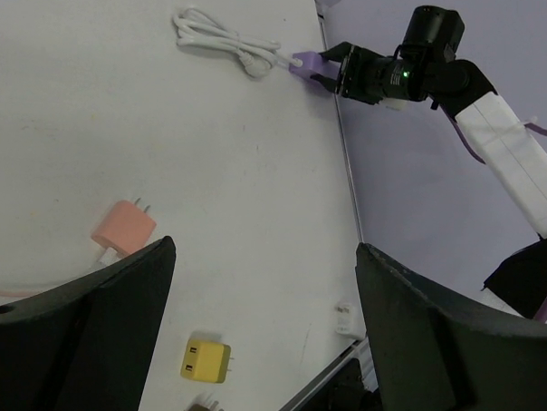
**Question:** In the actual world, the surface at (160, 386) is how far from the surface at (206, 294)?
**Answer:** Best guess: 10.7 cm.

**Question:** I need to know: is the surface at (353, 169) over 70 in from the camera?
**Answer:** Nope.

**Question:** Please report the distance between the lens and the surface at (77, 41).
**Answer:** I'd estimate 34.7 cm.

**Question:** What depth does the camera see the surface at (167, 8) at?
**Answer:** About 43.7 cm.

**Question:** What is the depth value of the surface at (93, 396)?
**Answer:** Roughly 8.7 cm from the viewpoint.

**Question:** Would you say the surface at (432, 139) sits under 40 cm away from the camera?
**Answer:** Nope.

